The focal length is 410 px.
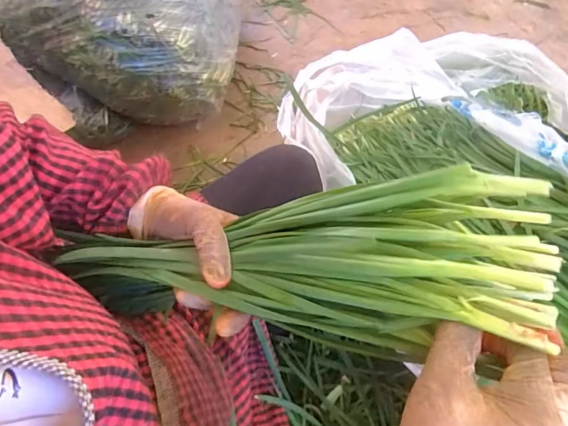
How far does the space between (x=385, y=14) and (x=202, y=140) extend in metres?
0.822

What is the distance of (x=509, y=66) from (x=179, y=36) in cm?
77.4

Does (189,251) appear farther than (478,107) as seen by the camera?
No

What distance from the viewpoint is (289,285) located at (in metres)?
0.298

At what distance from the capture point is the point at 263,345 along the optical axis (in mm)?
584

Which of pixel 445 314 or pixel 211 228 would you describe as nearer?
pixel 445 314

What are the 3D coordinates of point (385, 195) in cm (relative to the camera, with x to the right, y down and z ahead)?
(7.2, -1.3, 29.0)

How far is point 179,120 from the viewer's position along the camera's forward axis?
115.4cm

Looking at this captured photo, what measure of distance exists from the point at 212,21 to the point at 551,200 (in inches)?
36.84

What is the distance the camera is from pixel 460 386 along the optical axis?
0.741 ft

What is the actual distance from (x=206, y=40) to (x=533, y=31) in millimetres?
1170

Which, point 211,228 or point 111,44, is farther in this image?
point 111,44

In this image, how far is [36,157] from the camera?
0.382 metres

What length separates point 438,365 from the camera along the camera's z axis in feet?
0.773

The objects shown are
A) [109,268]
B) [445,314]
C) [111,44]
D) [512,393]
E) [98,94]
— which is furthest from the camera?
[98,94]

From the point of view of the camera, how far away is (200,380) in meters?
0.433

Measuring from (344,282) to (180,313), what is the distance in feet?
0.926

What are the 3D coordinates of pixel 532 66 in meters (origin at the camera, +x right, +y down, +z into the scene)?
(0.543, -0.320, 0.854)

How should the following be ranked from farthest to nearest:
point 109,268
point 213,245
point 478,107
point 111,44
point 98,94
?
1. point 98,94
2. point 111,44
3. point 478,107
4. point 109,268
5. point 213,245

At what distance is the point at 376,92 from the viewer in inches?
26.64

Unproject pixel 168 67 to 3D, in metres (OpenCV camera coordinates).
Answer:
(-0.283, -0.360, 1.012)

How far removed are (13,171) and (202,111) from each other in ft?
2.768

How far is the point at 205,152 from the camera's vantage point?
3.934 feet
